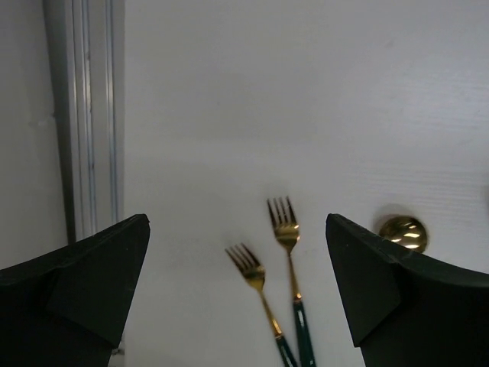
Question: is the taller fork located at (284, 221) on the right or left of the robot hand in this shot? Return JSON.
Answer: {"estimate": "right"}

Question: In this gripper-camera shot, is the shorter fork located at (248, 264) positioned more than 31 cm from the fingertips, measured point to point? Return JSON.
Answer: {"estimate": false}

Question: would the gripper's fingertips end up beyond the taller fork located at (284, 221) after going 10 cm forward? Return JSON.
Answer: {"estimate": true}

